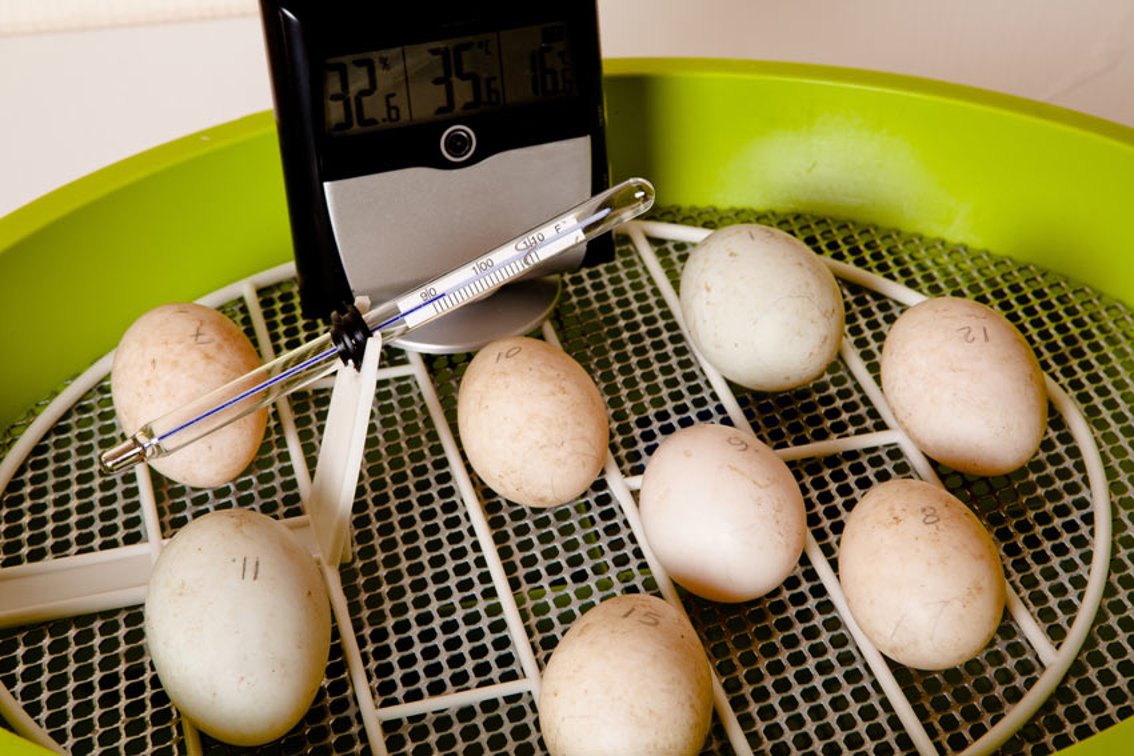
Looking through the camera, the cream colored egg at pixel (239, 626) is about 45.0 centimetres away.
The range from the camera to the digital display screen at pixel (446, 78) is 52.1 centimetres.
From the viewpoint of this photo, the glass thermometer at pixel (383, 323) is 51.0 centimetres away.
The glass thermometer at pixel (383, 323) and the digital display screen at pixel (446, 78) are 7.6 centimetres apart.
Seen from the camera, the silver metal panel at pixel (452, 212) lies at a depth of 54.2 centimetres.
